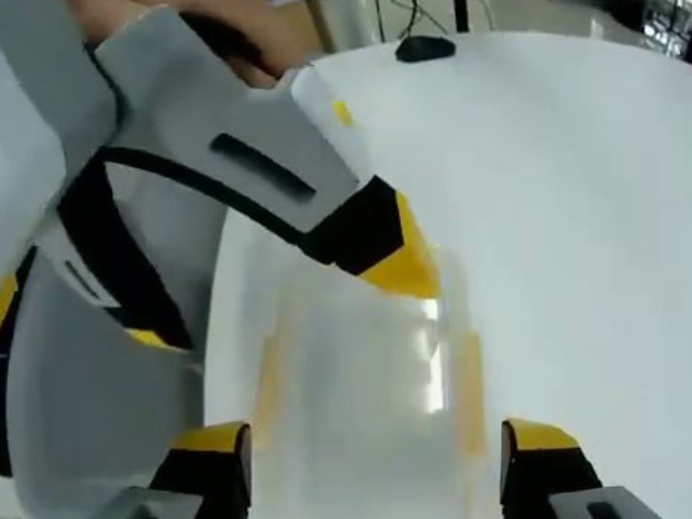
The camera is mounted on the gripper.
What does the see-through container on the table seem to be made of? It seems to be made of clear plastic.
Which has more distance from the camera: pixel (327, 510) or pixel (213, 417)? pixel (213, 417)
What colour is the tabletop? White
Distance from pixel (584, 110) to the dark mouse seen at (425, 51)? 26.8 cm
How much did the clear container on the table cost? I can't tell the container's price from the photo.
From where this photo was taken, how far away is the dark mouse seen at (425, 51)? 42.1 cm
